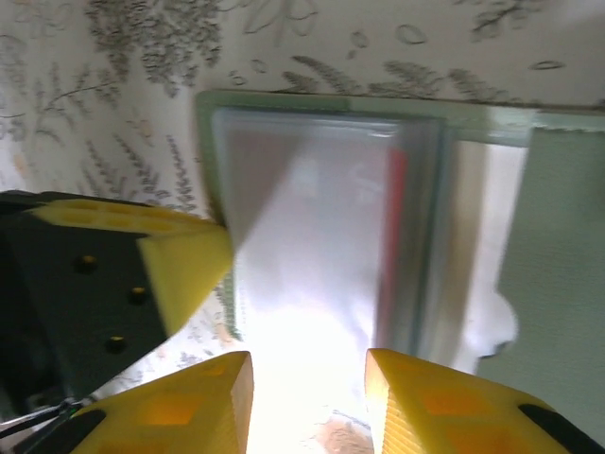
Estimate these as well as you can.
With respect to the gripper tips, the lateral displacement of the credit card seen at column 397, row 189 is 2 centimetres right.
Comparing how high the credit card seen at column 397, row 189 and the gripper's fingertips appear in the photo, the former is higher.
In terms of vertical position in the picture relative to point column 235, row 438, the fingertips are further up.
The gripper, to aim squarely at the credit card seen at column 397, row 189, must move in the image up.
